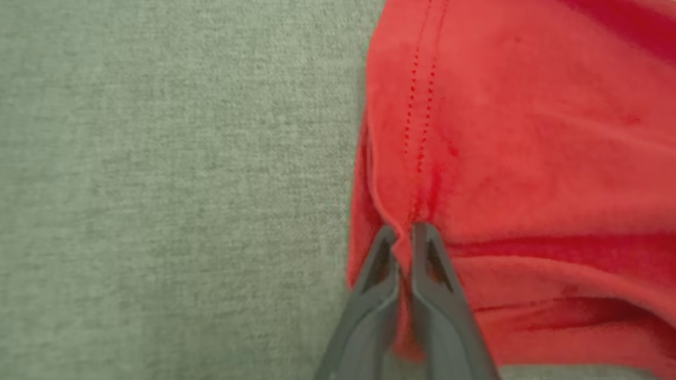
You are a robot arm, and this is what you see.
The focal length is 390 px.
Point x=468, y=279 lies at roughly 0.086 meters from the camera.
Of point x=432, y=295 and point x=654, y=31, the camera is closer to point x=432, y=295.
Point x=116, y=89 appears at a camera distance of 0.114 meters.
